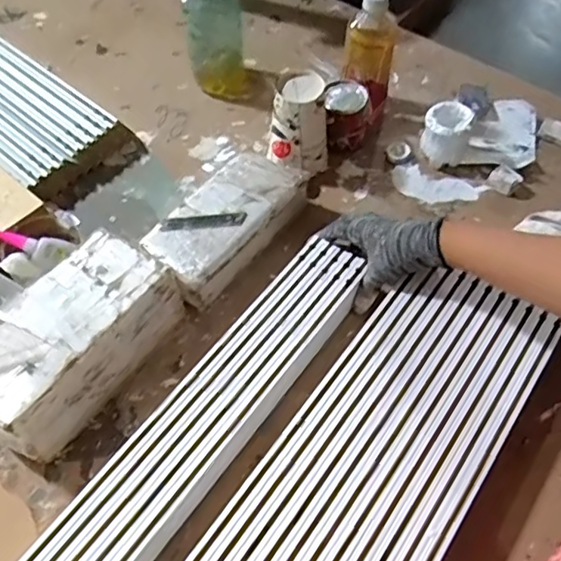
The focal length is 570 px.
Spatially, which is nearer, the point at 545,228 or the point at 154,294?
the point at 154,294

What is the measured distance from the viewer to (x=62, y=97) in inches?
33.02

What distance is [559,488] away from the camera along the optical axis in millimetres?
566

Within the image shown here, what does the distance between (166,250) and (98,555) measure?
32.2 cm

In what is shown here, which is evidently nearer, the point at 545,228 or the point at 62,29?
the point at 545,228

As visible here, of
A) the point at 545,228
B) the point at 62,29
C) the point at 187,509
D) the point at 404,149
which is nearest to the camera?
the point at 187,509

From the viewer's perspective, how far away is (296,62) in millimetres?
955

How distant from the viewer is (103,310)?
57.0cm

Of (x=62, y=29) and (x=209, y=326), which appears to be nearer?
(x=209, y=326)

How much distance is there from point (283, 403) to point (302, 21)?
72.8cm

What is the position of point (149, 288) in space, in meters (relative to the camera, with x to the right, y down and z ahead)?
(-0.136, 0.008, 0.592)

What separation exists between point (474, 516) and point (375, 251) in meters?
0.28

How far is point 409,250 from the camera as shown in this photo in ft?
1.96

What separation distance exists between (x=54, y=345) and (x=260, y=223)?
27.7cm

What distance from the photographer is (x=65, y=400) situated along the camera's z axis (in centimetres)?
55.2

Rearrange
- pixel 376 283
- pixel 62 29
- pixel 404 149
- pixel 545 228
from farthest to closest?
pixel 62 29 > pixel 404 149 > pixel 545 228 > pixel 376 283

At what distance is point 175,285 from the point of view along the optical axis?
64.0cm

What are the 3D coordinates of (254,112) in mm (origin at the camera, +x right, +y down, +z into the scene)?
(-39, -251, 854)

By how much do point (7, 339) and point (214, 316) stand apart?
23.5 cm

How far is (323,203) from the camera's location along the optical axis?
77.7cm

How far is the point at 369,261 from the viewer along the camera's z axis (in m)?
0.64

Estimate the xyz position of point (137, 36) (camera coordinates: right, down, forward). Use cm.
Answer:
(-24.9, -42.4, 99.4)

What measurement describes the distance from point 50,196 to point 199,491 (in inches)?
17.88
